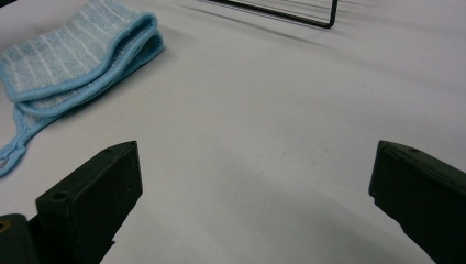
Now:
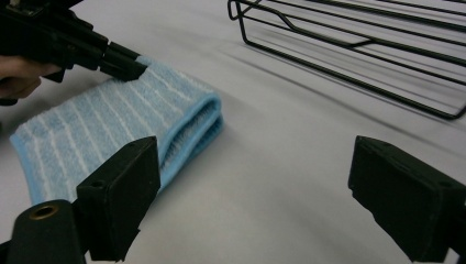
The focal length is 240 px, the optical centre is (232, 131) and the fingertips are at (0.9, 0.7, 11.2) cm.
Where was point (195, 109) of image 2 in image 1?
[134, 23]
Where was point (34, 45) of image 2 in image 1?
out of view
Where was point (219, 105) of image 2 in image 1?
[154, 21]
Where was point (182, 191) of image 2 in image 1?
[127, 89]
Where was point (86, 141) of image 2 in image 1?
[53, 57]
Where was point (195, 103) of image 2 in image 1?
[133, 19]
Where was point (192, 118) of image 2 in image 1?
[133, 30]
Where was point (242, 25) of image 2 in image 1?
out of view
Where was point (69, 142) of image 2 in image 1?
[39, 59]
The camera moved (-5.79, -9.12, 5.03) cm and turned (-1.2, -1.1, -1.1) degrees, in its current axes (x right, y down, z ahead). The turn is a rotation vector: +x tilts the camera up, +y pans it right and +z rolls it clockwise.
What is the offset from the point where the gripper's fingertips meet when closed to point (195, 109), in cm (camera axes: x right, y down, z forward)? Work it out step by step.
Same point in image 1: (134, 23)
Lens distortion: small
Corrected for the turn = (134, 23) rotated by (1.2, 1.1, 1.1) degrees = (141, 16)
Disparity in y = 16 - 109 = -93 px
Pixels from centre = 16 - 131 = -115 px
Depth = (focal length * move down - pixels from centre * move ahead) / disparity = (240 * (-9.12) - (-115) * 5.03) / (-93) = (-2188.8 - (-578.45)) / (-93) = -1610.35 / (-93) = 17.3 cm
Right of the camera = (x - centre x) * depth / focal length = (195 - 232) * 17.3 / 240 = -2.7 cm
Down from the camera = (y - centre y) * depth / focal length = (109 - 131) * 17.3 / 240 = -1.6 cm
From the fingertips = (right, down, depth) - fingertips = (-2.7, -1.6, 17.3) - (0.9, 0.7, 11.2) = (-3.6, -2.3, 6.1) cm
If I closed now, would that point be between the fingertips? no
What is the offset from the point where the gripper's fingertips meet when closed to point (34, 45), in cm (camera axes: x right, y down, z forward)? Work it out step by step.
Same point in image 1: out of view, so can't triangulate
Estimated depth: about 19.2 cm
Right of the camera: about -16.0 cm
Down from the camera: about -7.0 cm
From the fingertips = (right, down, depth) - fingertips = (-16.0, -7.0, 19.2) - (0.9, 0.7, 11.2) = (-16.9, -7.7, 8.0) cm
If I closed now, would that point be between the fingertips? no
